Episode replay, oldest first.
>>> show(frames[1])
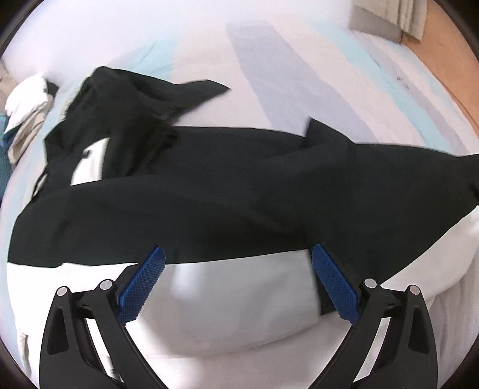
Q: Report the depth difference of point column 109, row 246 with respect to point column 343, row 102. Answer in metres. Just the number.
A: -0.120
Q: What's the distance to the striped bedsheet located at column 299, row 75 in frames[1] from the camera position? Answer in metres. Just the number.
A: 0.302
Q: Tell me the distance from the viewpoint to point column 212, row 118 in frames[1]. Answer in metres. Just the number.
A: 0.248
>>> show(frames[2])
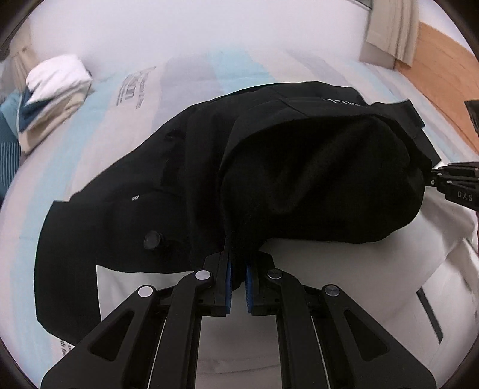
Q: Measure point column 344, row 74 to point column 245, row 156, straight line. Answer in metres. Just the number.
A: 0.618
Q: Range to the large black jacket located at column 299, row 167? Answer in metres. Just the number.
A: 0.105
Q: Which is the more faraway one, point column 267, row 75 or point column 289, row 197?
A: point column 267, row 75
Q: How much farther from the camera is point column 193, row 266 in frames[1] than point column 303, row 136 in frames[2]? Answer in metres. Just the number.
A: 0.049
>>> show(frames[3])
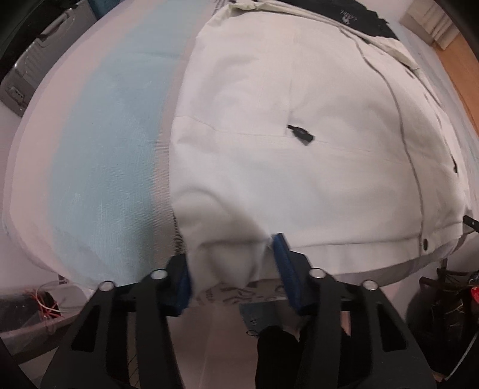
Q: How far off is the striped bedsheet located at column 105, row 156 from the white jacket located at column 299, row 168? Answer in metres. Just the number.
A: 0.186
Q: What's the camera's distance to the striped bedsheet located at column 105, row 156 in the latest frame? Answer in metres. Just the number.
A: 0.143
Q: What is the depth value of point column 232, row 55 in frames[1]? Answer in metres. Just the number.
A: 0.333
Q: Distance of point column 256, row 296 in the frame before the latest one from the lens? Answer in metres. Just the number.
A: 0.070
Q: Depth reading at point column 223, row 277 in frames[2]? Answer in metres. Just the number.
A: 0.082
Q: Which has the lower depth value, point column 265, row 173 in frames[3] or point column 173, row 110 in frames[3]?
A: point column 265, row 173 in frames[3]
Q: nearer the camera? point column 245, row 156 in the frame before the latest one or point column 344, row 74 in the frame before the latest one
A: point column 245, row 156 in the frame before the latest one
